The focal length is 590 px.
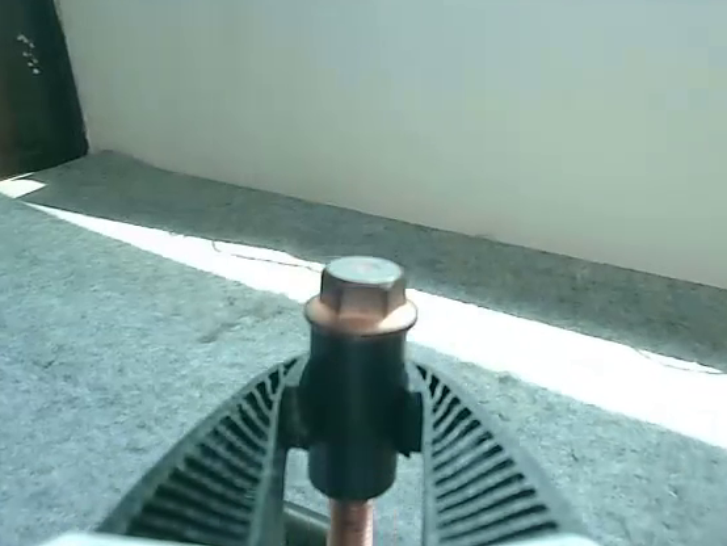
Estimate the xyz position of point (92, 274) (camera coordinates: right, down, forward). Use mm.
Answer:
(-215, 1, 483)

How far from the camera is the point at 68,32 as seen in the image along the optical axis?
2.311 feet

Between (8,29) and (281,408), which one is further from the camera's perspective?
(8,29)

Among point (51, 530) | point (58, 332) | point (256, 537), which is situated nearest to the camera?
point (256, 537)

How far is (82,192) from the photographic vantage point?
64.8 centimetres

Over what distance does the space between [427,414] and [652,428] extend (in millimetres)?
252

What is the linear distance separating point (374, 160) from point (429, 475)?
477 mm

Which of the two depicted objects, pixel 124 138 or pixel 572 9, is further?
pixel 124 138

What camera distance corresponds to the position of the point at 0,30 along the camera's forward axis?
66.0 centimetres

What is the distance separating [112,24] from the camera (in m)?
0.661

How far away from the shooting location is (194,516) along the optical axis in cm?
8.4

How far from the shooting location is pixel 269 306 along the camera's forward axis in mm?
428

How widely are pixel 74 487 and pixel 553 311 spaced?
305 millimetres

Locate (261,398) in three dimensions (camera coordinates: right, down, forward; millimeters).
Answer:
(-19, 23, 110)

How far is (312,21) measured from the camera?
1.719 ft

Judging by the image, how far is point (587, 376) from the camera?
1.144ft

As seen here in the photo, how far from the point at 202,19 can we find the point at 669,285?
49.3 cm

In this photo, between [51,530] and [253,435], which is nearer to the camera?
[253,435]

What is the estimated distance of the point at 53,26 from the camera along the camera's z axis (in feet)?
2.296

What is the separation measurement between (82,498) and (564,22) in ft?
1.365

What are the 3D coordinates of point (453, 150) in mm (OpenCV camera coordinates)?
(77, -105, 503)

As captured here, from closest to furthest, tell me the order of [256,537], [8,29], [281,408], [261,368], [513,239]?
[256,537] → [281,408] → [261,368] → [513,239] → [8,29]

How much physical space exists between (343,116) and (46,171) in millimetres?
389
